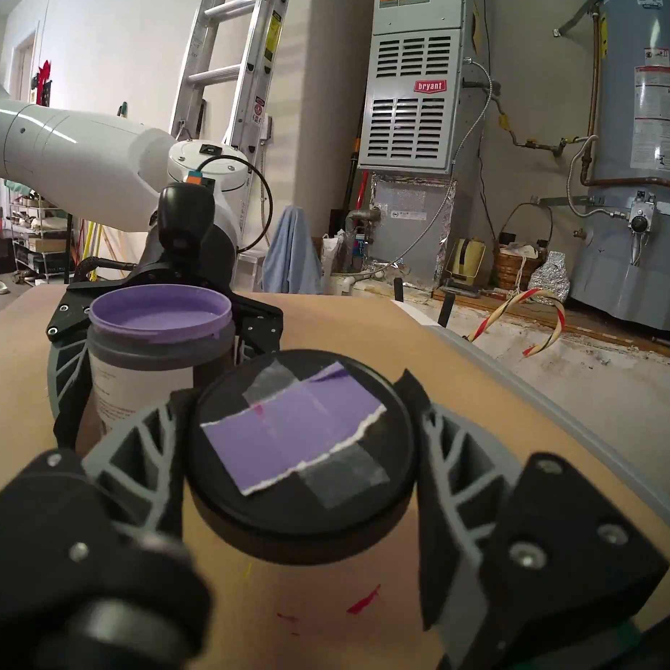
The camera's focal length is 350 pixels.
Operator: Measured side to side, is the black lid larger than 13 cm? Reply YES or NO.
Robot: NO.
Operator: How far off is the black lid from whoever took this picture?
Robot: 8.9 cm.
